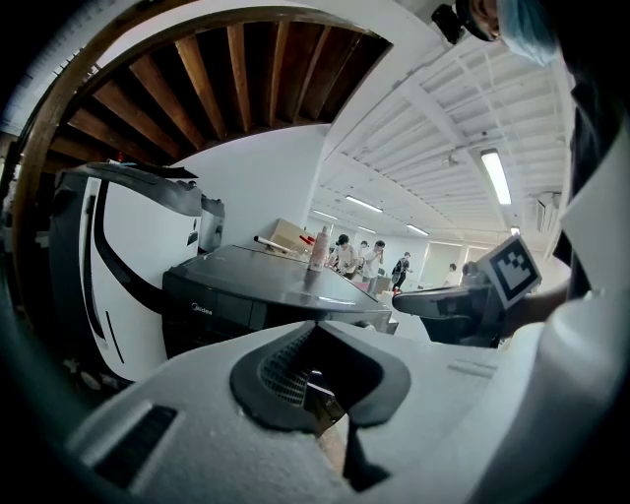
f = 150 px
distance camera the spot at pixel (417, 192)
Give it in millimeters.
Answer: Roughly 2903 mm from the viewpoint.
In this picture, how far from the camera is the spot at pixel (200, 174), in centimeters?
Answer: Close to 127.0 cm.
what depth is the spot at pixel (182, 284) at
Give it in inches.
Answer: Depth: 9.6 in.
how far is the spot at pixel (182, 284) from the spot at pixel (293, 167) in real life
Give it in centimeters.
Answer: Around 176.0 cm.
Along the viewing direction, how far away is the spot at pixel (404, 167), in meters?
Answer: It's 2.261 m away.
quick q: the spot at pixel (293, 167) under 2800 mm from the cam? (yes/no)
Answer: Yes.
